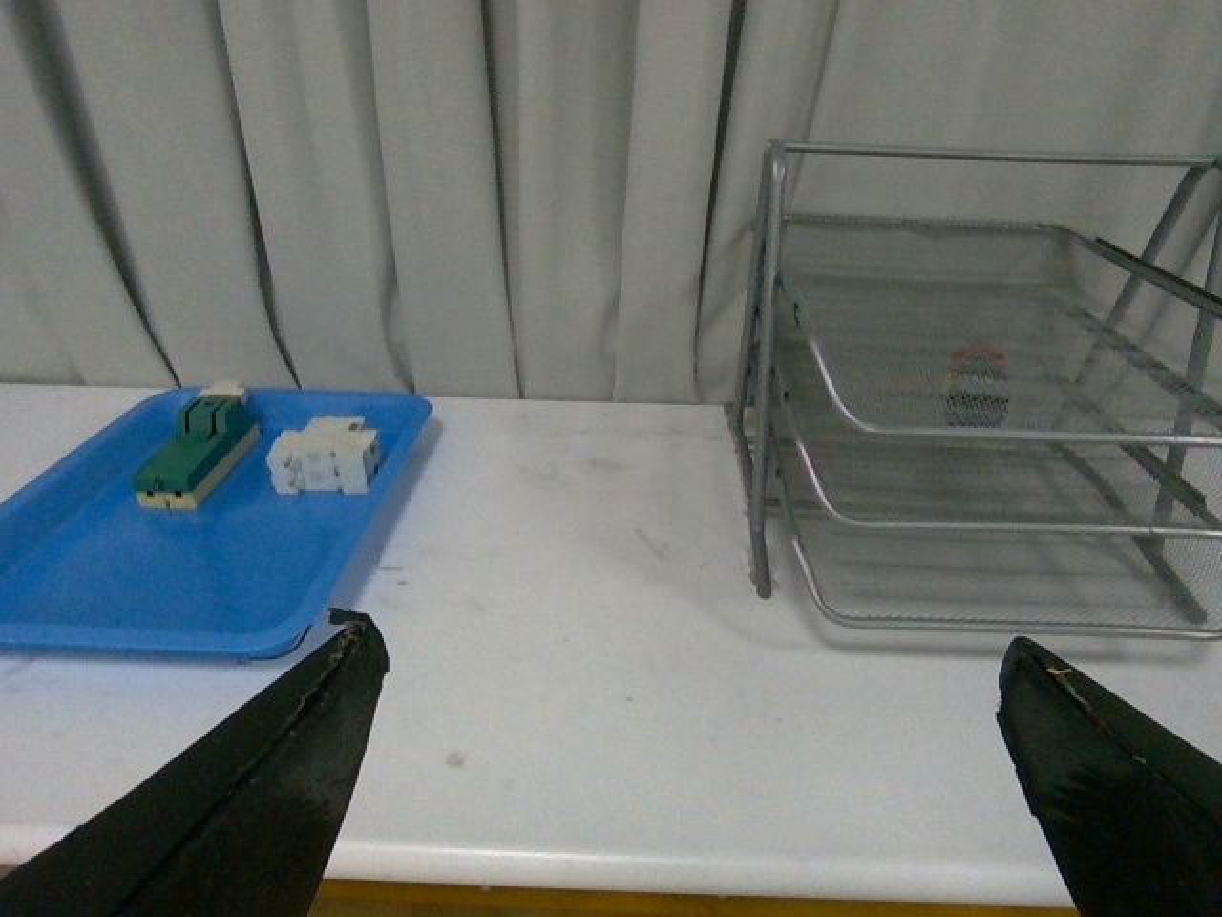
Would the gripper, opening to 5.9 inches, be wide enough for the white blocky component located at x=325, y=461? Yes
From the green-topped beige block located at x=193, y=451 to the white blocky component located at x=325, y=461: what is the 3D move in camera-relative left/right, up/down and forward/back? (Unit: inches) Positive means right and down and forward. (+4.3, +0.3, -0.4)
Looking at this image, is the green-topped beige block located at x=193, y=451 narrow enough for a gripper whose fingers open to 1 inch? No
